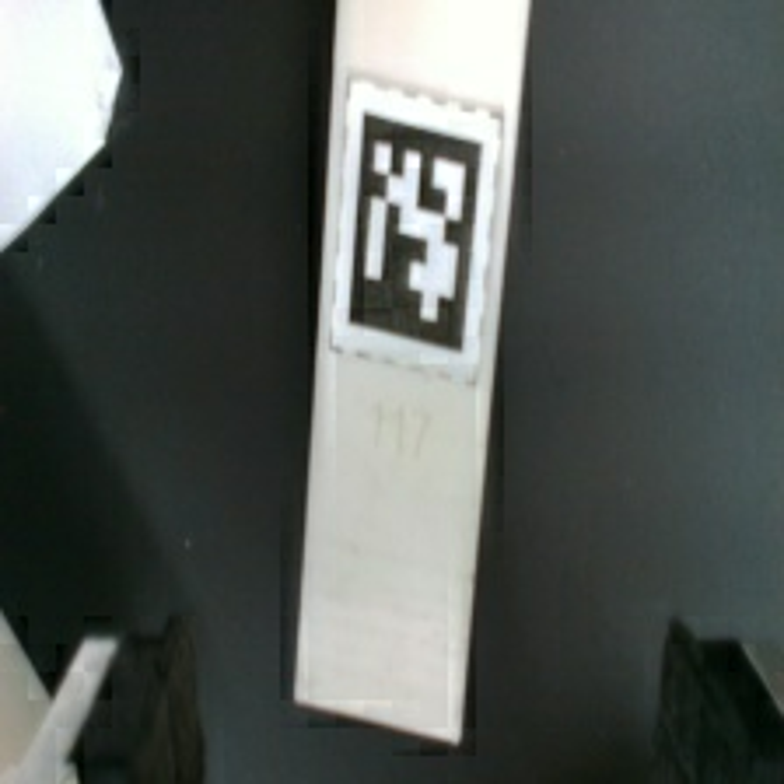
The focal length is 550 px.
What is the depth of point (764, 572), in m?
0.128
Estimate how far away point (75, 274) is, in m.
0.125
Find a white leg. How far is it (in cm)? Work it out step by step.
Location: (414, 386)
Opposite edges: (318, 358), (492, 373)
Size in the image = √((492 − 318)² + (373 − 358)²) = 175 px
Physical size ≈ 3.0 cm
Depth = focal length × physical size / size in the image = 550 × 3.0 / 175 = 9.4 cm
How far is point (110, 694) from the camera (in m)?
0.072
